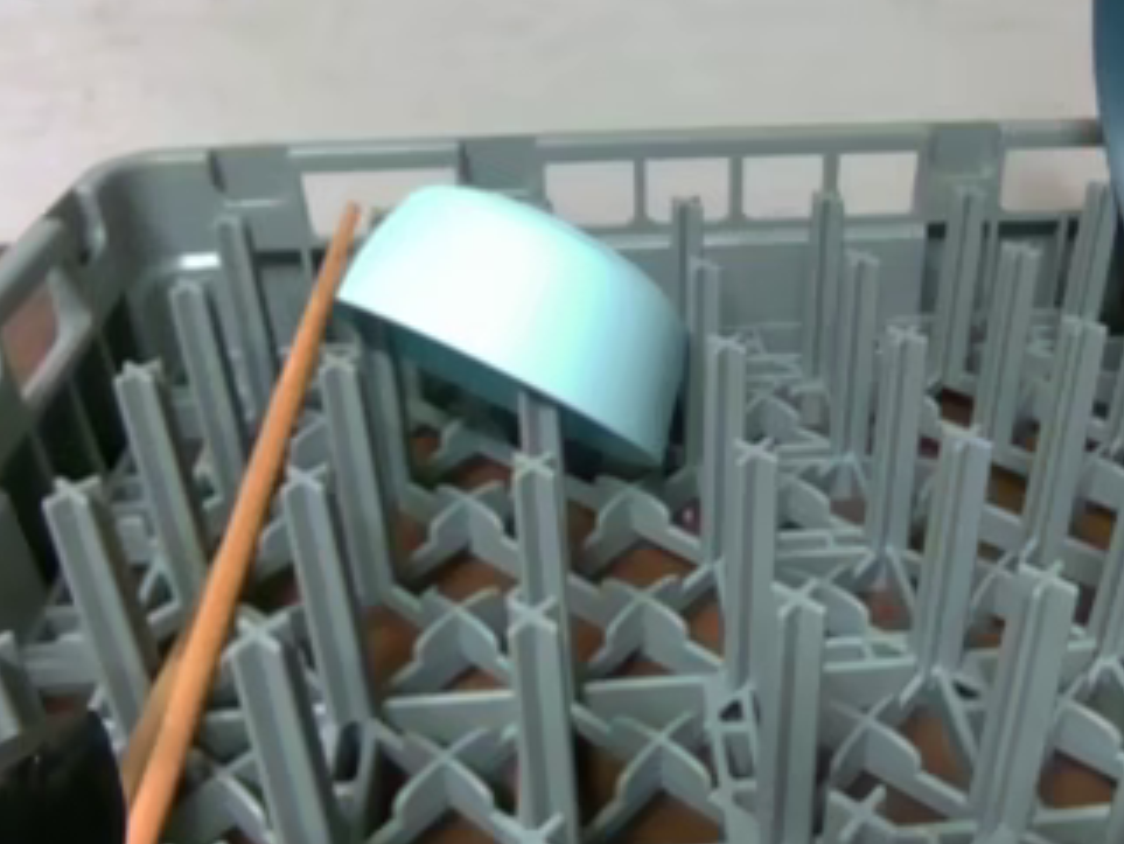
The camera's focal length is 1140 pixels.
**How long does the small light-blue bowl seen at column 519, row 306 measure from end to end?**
10.0 cm

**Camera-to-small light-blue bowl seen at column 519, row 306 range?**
31.0 cm

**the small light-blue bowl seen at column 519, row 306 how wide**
5.9 cm

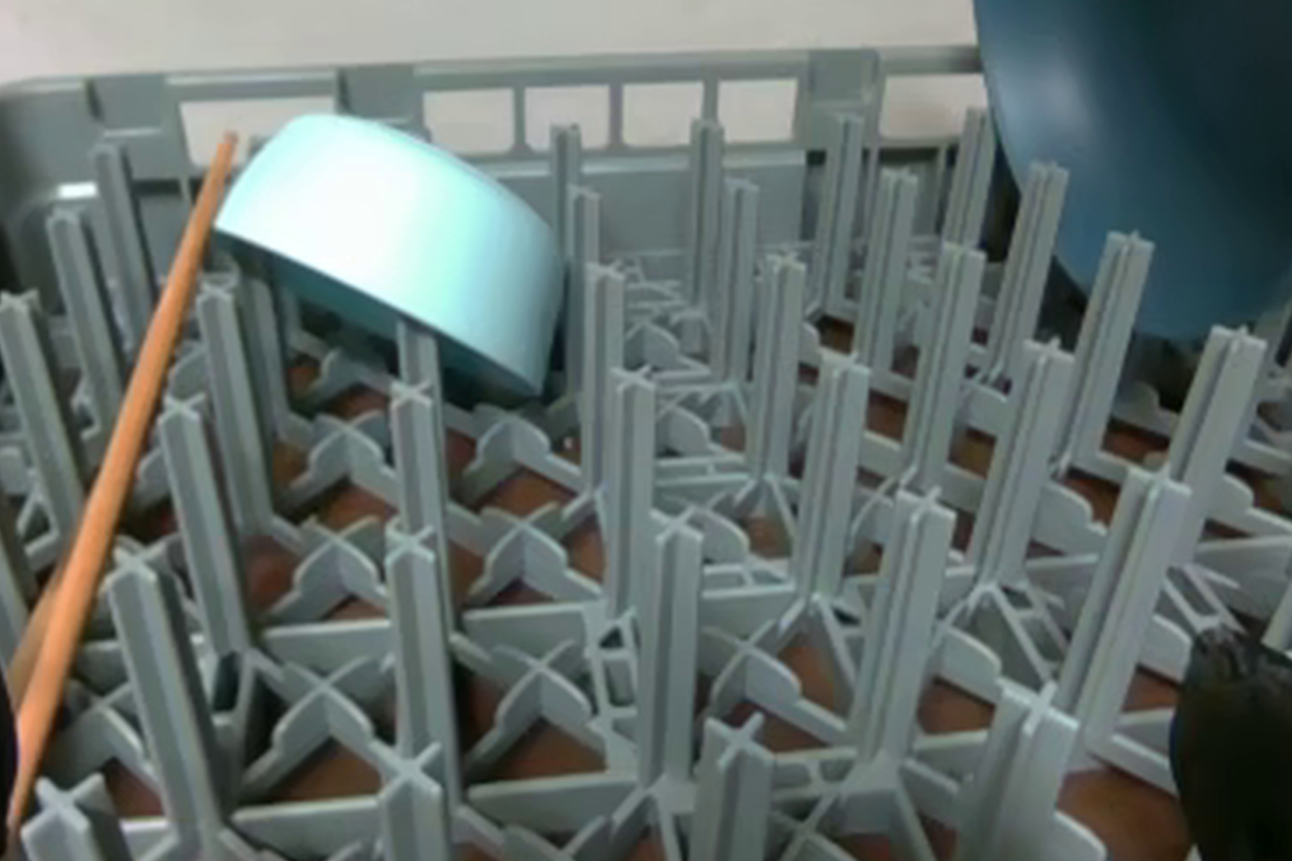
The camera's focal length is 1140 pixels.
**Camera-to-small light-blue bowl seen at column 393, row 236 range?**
30.8 cm

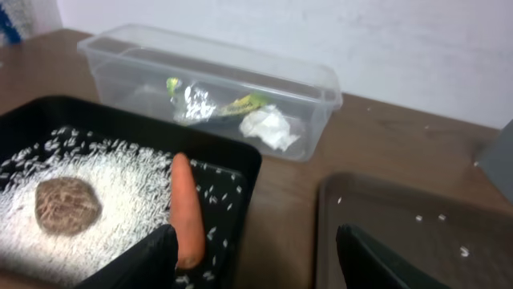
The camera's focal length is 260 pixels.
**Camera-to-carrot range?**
22.1 cm

